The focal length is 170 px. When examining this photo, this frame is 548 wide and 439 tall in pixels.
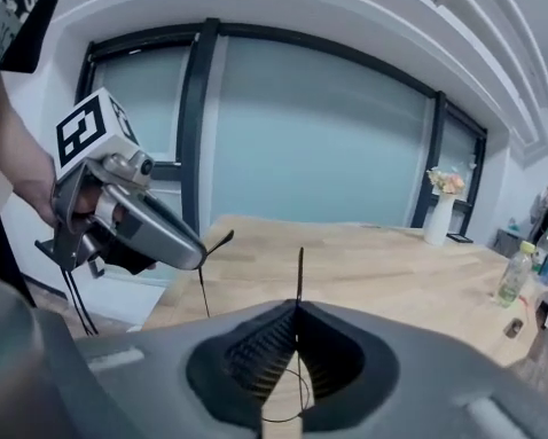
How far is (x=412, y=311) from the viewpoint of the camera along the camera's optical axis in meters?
0.261

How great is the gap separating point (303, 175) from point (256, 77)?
27.14 inches

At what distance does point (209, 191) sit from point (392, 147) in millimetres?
1358

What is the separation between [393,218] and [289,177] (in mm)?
968

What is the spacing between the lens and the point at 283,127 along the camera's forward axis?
99.8 cm

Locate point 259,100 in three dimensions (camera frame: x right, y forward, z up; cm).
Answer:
(-10.0, 93.5, 71.9)

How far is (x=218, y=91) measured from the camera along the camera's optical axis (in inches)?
35.36

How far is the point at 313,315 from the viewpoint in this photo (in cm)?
8.9

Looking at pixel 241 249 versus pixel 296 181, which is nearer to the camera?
pixel 241 249

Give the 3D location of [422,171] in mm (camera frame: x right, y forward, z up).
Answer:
(1254, 1147, 416)

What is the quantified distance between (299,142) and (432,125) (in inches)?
46.82

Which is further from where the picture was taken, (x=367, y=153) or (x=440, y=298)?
(x=367, y=153)

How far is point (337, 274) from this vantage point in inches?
15.40

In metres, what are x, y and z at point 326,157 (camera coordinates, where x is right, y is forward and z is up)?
(0.339, 1.074, 0.411)

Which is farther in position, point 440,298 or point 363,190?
point 363,190

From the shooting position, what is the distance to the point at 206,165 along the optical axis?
103.6 centimetres

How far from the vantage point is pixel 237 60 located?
0.841 meters

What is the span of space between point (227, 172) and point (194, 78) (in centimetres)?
58.3

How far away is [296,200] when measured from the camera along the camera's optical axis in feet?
3.768

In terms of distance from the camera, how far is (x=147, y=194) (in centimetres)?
18.1

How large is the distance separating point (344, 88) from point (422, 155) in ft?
2.859
